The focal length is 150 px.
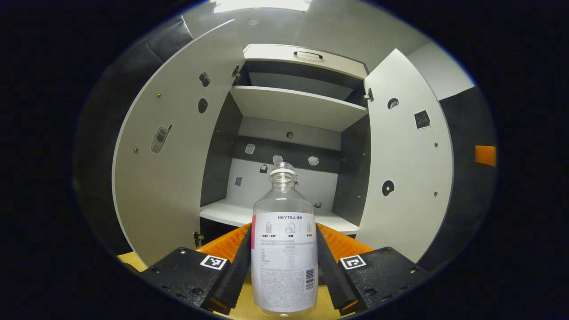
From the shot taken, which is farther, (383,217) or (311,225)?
(383,217)

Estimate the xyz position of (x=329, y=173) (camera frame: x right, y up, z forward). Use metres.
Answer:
(0.184, -0.055, 0.558)

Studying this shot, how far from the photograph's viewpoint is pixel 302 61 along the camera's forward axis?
1.187 ft

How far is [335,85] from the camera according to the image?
1.473 feet

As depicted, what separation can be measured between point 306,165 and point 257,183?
0.688 feet

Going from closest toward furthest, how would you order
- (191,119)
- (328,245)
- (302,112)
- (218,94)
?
(328,245), (191,119), (218,94), (302,112)

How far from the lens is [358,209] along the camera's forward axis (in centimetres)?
36.7

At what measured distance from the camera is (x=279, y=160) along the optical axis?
563 millimetres

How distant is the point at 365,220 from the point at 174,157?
1.564ft

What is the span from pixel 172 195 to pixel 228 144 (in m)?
0.328

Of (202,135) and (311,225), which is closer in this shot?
(311,225)

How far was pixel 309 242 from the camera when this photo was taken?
97mm

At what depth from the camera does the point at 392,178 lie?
0.250 metres

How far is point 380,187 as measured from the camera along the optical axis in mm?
289

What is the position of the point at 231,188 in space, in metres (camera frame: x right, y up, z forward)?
(-0.212, -0.121, 0.538)

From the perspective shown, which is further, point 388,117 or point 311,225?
point 388,117

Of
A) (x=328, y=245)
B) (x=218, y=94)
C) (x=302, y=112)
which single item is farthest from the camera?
(x=302, y=112)

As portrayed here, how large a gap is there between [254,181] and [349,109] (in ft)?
1.476

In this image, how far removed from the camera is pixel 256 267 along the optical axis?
83mm

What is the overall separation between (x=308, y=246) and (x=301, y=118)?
20.34 inches

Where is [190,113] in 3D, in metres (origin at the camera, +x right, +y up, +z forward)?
(-0.188, 0.112, 0.227)

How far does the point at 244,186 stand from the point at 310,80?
1.773ft

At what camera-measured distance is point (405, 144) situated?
21.2cm
